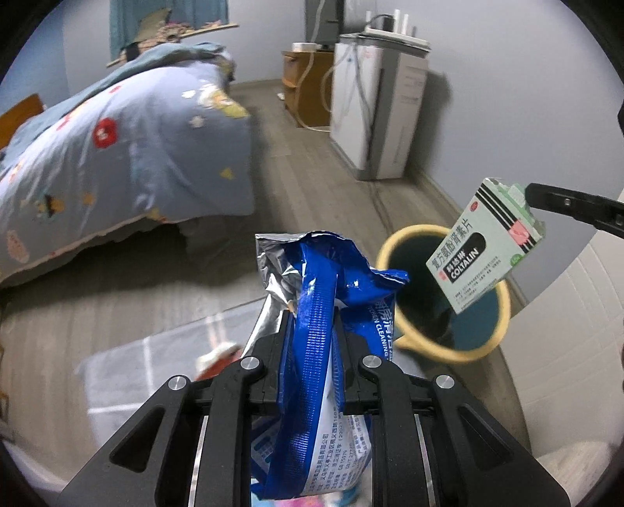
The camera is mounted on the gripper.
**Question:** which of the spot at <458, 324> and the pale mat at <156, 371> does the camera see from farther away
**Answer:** The spot at <458, 324>.

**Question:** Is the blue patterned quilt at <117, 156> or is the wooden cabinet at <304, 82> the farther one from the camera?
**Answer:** The wooden cabinet.

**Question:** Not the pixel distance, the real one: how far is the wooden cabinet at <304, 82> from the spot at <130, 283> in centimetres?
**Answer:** 130.5 centimeters.

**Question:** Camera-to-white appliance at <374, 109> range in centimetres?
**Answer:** 72.2 centimeters.

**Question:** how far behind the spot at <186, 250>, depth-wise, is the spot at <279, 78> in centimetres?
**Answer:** 162.0 centimeters.

